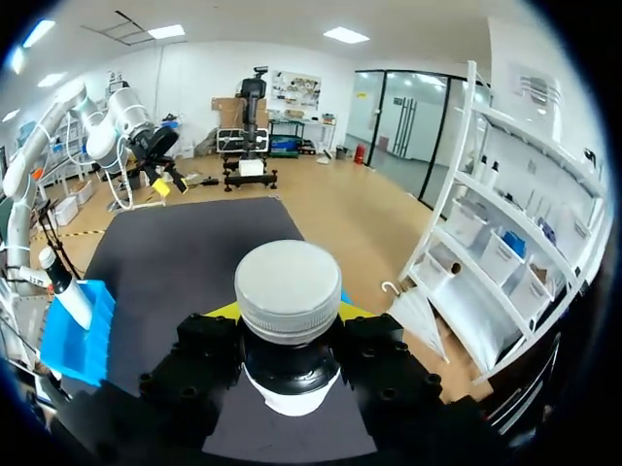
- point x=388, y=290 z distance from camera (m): 1.45
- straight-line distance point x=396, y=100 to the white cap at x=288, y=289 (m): 4.39
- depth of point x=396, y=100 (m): 3.14
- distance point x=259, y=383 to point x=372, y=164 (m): 4.54
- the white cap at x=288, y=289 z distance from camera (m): 0.08
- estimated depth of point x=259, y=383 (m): 0.09
